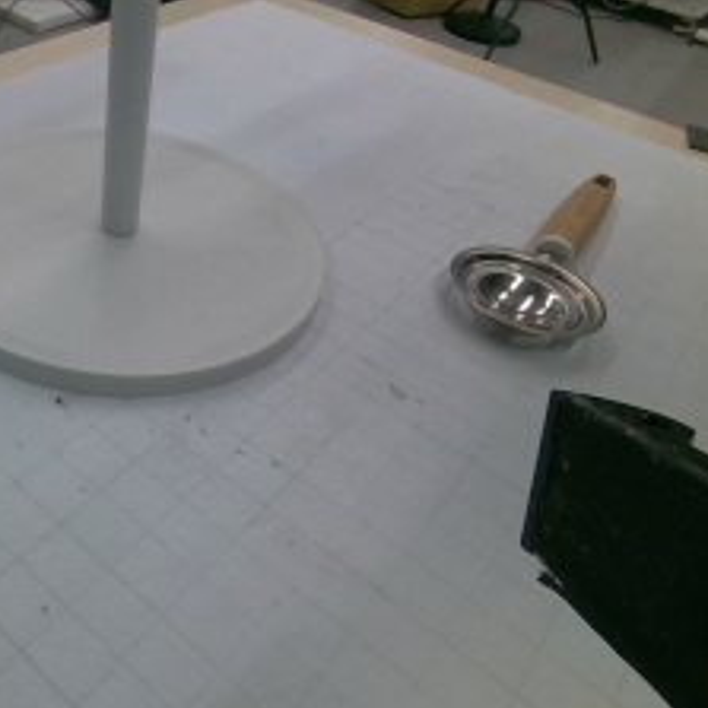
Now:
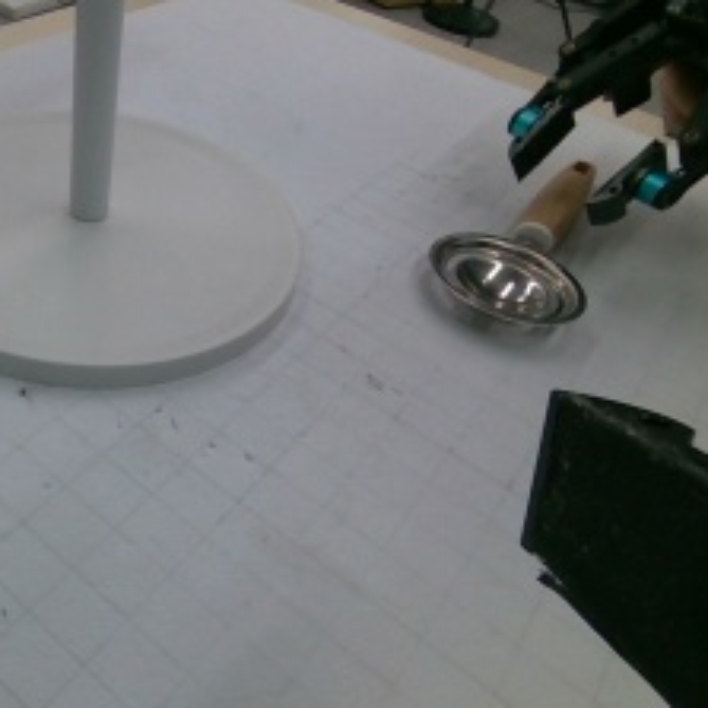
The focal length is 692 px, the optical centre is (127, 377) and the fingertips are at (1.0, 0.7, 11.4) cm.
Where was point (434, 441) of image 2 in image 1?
[455, 449]
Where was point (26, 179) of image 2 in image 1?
[59, 195]
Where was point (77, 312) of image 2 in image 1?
[110, 324]
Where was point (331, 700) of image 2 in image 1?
[356, 696]
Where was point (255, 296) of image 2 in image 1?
[280, 309]
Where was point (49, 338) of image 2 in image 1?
[83, 349]
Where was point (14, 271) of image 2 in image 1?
[49, 285]
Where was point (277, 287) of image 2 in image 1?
[302, 300]
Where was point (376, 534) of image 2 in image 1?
[399, 539]
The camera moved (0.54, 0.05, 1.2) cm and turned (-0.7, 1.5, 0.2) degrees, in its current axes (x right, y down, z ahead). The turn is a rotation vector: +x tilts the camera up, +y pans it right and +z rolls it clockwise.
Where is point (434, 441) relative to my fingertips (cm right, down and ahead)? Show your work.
In image 1: (455, 449)
Lens distortion: small
With the camera's turn undone = (455, 449) rotated by (0.7, -1.5, -0.2) degrees = (433, 439)
Disparity in y = 439 - 441 = -2 px, too small to triangulate
Estimated depth ~ 27.2 cm
Right of the camera = (x - centre x) * depth / focal length = (434 - 127) * 27.2 / 692 = 12.1 cm
Down from the camera = (y - centre y) * depth / focal length = (441 - 377) * 27.2 / 692 = 2.5 cm
From the fingertips = (right, down, depth) - fingertips = (12.1, 2.5, 27.2) - (1.0, 0.7, 11.4) = (11.1, 1.8, 15.8) cm
If I closed now, would that point be between the fingertips? no
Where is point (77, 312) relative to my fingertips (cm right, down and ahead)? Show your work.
In image 1: (110, 324)
Lens distortion: small
With the camera's turn undone = (110, 324) rotated by (0.7, -1.5, -0.2) degrees = (92, 316)
Disparity in x = 92 - 77 = 15 px
Pixels from centre = 92 - 127 = -35 px
Depth = (focal length * move right - pixels from centre * move ahead) / disparity = (692 * 0.54 - (-35) * 1.2) / 15 = (373.68 - (-42)) / 15 = 415.68 / 15 = 27.7 cm
Right of the camera = (x - centre x) * depth / focal length = (77 - 127) * 27.7 / 692 = -2.0 cm
Down from the camera = (y - centre y) * depth / focal length = (312 - 377) * 27.7 / 692 = -2.6 cm
From the fingertips = (right, down, depth) - fingertips = (-2.0, -2.6, 27.7) - (1.0, 0.7, 11.4) = (-3.0, -3.3, 16.3) cm
If I closed now, would that point be between the fingertips? no
